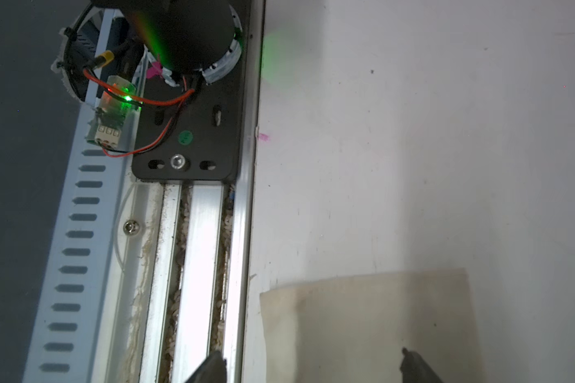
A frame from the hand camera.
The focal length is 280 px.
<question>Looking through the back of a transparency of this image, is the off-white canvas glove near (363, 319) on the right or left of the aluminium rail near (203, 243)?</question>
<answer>Left</answer>
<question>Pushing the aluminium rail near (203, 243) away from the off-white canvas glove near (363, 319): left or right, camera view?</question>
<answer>Left</answer>
